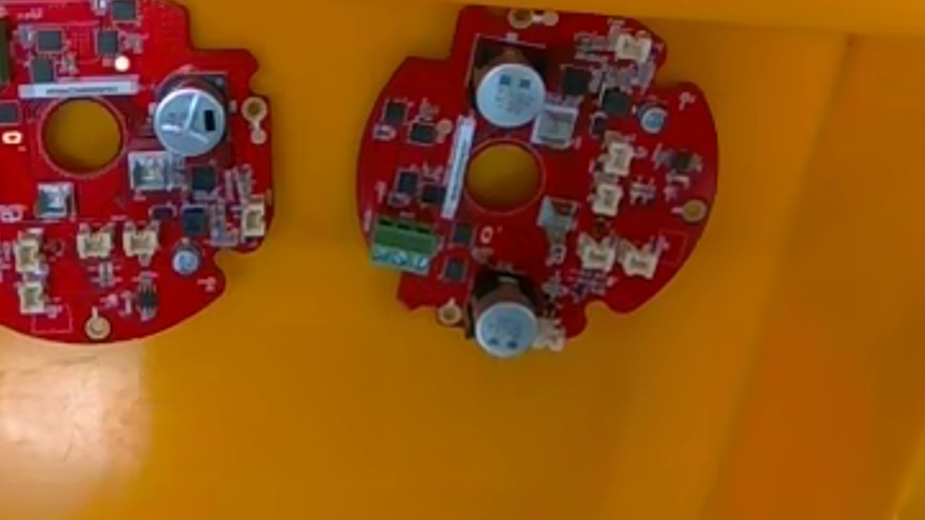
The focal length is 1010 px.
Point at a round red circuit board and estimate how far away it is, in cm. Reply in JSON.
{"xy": [618, 185], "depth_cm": 25.4}
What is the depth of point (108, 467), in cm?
29.3
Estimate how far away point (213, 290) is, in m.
0.256
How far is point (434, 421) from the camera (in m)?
0.295
